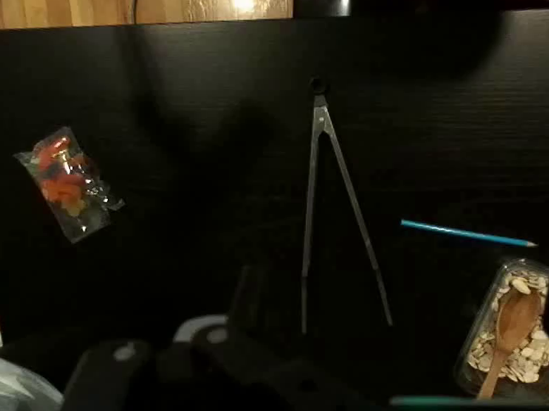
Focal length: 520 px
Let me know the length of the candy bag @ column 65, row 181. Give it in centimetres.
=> 14.0
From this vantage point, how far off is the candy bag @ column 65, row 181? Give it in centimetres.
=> 69.5
